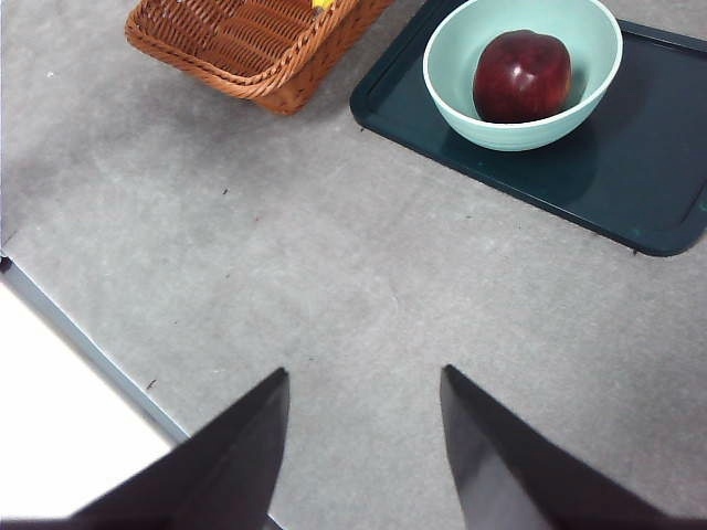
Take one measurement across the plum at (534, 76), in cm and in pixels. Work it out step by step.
Actual size ≈ 5.9 cm
Opposite edges: (474, 76), (570, 76)
Apparent size = 570 - 474 = 96 px
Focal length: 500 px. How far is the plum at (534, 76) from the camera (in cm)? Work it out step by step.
Distance from the camera = focal length × actual size / apparent size = 500 × 5.9 / 96 = 30.7 cm
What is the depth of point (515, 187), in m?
0.334
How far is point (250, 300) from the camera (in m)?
0.357
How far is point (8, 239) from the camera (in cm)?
44.8
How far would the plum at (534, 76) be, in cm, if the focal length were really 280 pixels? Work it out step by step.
Distance from the camera = focal length × actual size / apparent size = 280 × 5.9 / 96 = 17.2 cm
